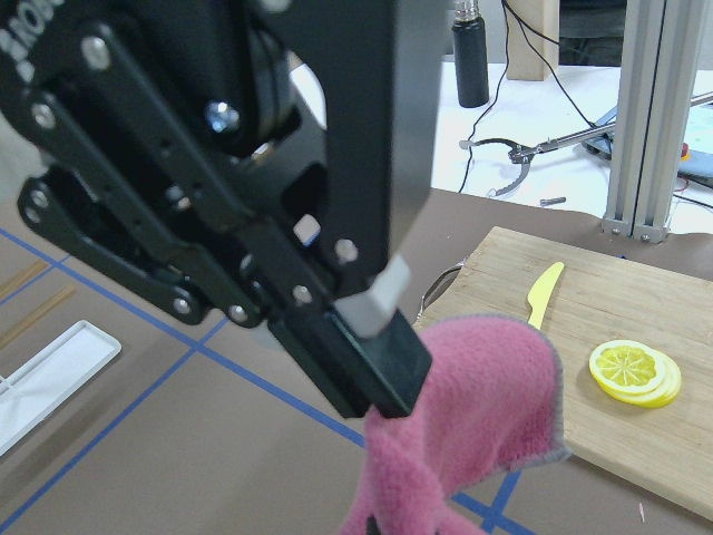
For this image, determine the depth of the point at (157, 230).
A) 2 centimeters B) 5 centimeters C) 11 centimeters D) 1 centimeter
C) 11 centimeters

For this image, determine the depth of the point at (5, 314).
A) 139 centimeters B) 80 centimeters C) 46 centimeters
B) 80 centimeters

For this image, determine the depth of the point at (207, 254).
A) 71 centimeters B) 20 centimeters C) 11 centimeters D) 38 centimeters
C) 11 centimeters

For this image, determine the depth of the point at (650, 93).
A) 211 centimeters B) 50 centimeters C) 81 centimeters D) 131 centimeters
B) 50 centimeters

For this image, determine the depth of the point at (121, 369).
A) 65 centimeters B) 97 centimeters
A) 65 centimeters

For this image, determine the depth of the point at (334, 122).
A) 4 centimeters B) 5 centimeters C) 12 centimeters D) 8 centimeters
D) 8 centimeters

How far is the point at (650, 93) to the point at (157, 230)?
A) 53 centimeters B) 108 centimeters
A) 53 centimeters

